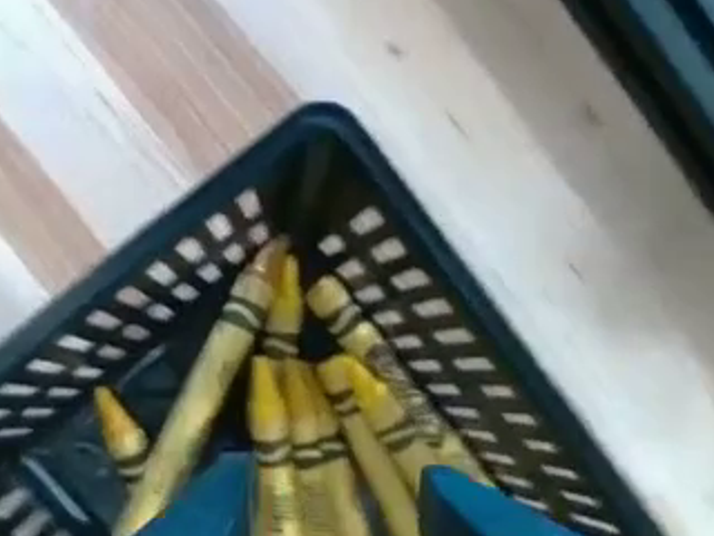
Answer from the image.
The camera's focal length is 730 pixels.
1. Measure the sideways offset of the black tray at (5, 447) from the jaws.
71mm left.
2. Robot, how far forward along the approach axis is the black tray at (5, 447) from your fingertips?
About 45mm.
